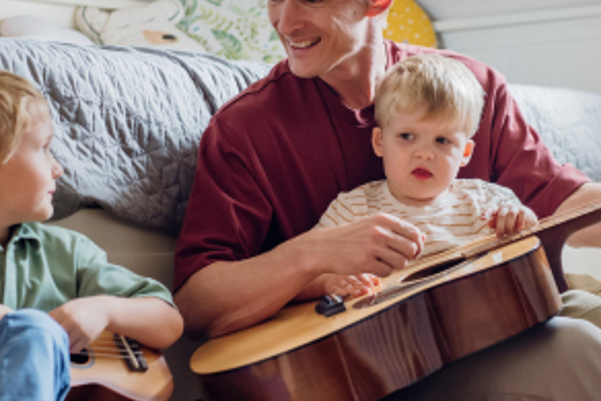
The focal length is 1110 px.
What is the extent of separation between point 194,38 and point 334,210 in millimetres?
1375

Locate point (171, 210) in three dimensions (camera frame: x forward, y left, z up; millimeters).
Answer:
(1610, 184, -15)

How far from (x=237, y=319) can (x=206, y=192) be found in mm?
182

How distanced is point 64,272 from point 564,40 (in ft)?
6.30

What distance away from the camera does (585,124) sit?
7.96 ft

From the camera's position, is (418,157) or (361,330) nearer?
(361,330)

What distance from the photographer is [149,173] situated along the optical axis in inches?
62.5

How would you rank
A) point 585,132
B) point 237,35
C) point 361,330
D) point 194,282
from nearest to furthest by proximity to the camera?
point 361,330, point 194,282, point 585,132, point 237,35

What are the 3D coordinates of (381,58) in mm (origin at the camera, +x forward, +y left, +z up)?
(1679, -123, 215)

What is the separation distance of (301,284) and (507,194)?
1.29 feet

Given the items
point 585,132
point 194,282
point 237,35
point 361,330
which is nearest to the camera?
point 361,330

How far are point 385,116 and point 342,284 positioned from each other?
0.98 ft

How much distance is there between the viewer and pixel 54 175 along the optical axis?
140cm

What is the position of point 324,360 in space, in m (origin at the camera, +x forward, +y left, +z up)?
(1.24, -0.03, -0.18)

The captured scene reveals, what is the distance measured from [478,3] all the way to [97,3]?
1.07m

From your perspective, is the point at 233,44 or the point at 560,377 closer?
the point at 560,377

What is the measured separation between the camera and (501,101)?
5.67ft

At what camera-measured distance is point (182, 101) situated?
1655mm

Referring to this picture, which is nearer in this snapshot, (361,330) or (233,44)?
(361,330)

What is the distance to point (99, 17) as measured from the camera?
111 inches

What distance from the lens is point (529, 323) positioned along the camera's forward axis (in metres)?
1.27

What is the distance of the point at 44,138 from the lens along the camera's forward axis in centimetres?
139

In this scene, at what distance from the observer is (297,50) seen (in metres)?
1.55
